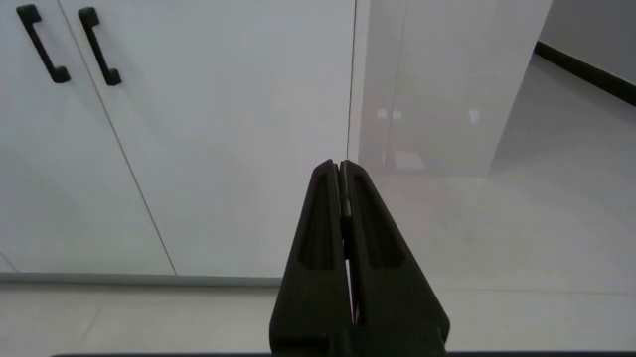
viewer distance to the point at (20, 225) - 68.0cm
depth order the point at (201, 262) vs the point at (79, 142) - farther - The point at (201, 262)
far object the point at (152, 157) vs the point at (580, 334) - The point at (580, 334)
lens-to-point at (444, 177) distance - 117.7cm
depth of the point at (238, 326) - 75.6cm
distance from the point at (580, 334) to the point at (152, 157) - 99.1cm
